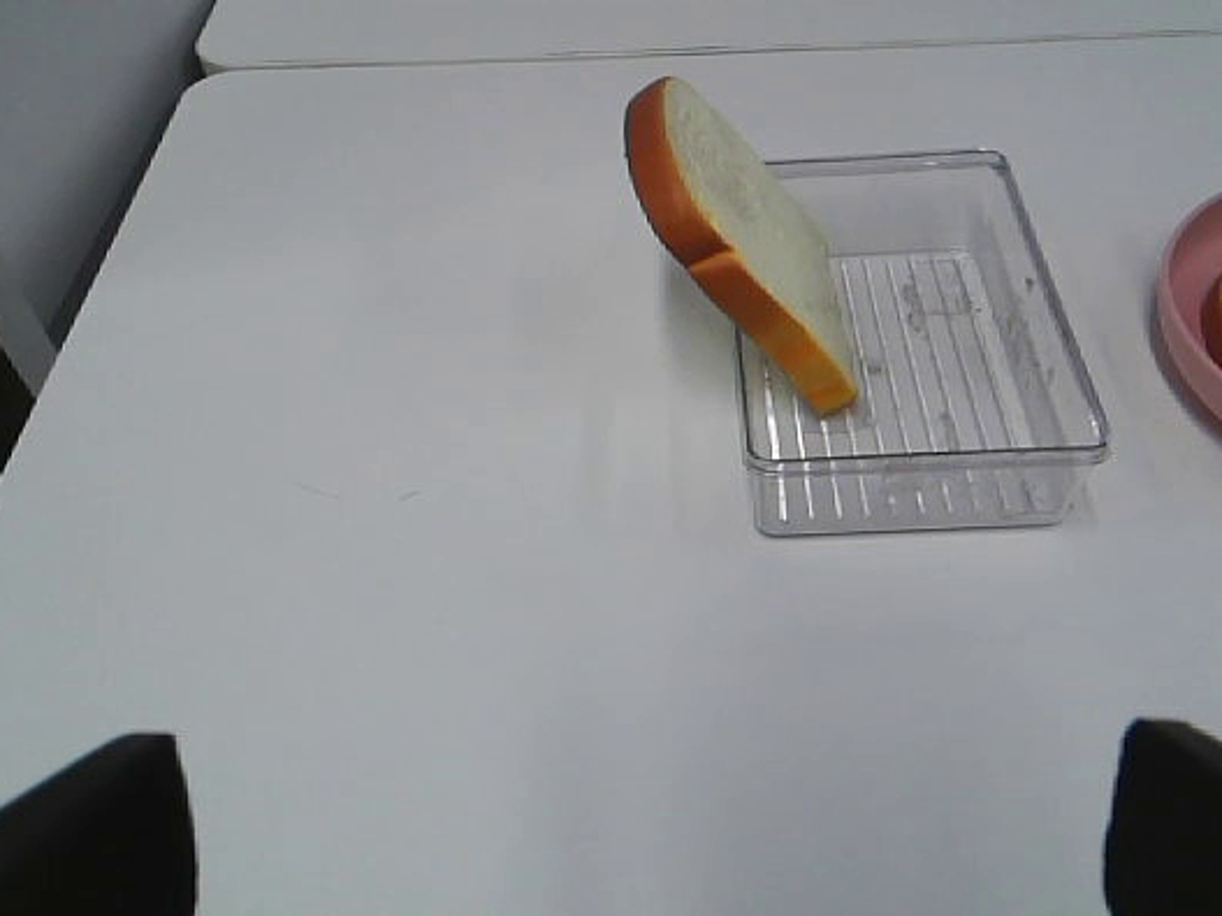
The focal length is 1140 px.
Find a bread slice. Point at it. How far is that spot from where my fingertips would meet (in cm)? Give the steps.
Where the fingertips would meet: at (649, 807), depth ≈ 12.1 cm
Bread slice: at (724, 214), depth ≈ 43.9 cm
Forward = object depth - fingertip depth = 43.9 - 12.1 = 31.8 cm
Right of the fingertips ≈ 2.9 cm
Down from the fingertips ≈ -14.4 cm
Distance = √(forward² + right² + down²) = √(31.8² + 2.9² + (-14.4)²) = 35.0 cm
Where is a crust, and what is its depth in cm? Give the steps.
Location: (671, 209)
Opposite edges: (629, 102), (820, 412)
Span in pixels = √((820 - 629)² + (412 - 102)²) = 364 px
Real span ≈ 14.7 cm
Depth = focal length · real span / span in pixels = 1140 · 14.7 / 364 = 46.0 cm
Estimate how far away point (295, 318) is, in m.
0.55
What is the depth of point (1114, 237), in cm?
57.0
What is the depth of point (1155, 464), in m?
0.47
